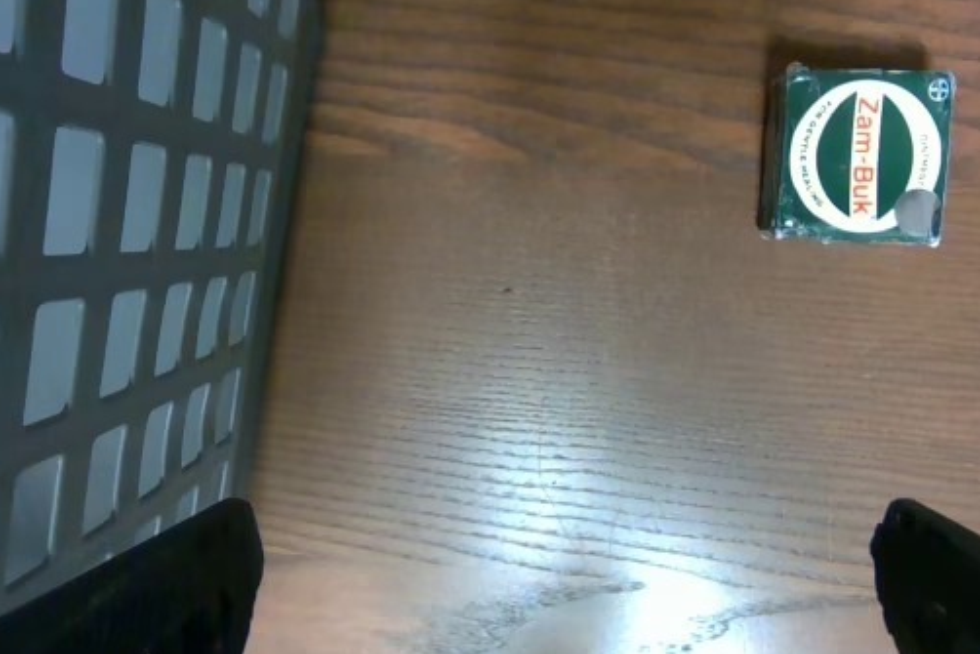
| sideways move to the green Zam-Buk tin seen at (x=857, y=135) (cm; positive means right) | 11.0 |
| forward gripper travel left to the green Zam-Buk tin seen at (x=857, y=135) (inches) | 6.6 |
